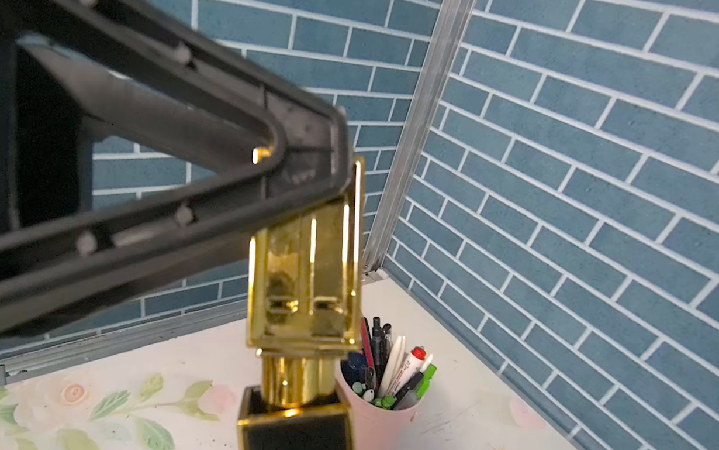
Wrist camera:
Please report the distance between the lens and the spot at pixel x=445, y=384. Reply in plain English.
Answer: It's 598 millimetres away.
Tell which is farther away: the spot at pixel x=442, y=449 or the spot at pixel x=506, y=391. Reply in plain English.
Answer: That's the spot at pixel x=506, y=391.
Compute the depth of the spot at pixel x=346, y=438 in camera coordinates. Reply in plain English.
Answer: Roughly 75 millimetres from the viewpoint.
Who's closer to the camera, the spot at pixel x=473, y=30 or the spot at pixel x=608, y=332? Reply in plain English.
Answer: That's the spot at pixel x=608, y=332.
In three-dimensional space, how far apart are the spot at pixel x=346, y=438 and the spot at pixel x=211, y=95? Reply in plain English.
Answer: roughly 65 millimetres
